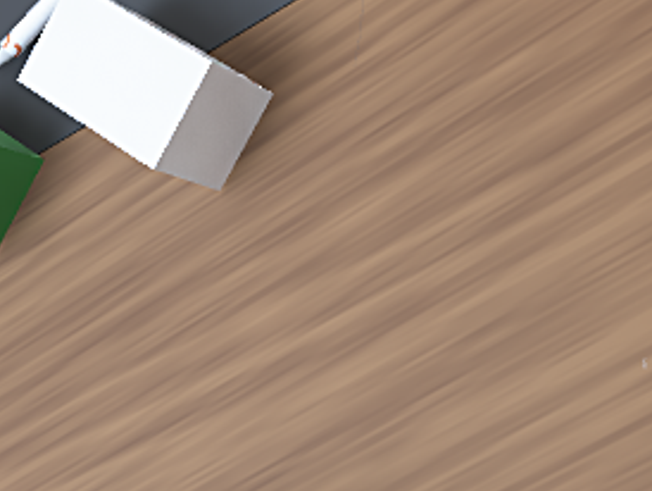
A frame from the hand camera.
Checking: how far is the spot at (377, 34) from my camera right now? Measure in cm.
39.5 cm
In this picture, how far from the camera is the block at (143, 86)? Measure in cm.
38.3 cm
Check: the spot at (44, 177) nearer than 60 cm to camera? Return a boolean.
true
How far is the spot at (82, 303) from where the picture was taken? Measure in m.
0.433 m
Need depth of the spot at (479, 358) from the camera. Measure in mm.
365 mm
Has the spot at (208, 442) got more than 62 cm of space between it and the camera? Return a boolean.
false
